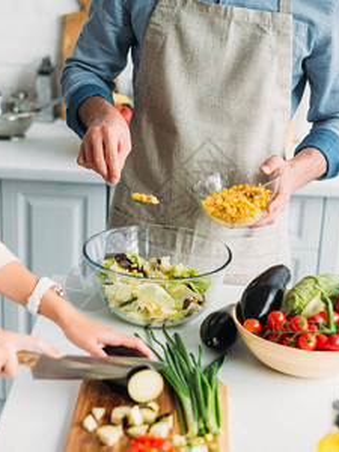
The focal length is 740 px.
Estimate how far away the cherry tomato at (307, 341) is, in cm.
117.8
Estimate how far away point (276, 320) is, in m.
1.224
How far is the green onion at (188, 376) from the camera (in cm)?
111.8
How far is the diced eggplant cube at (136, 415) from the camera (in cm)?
105.8
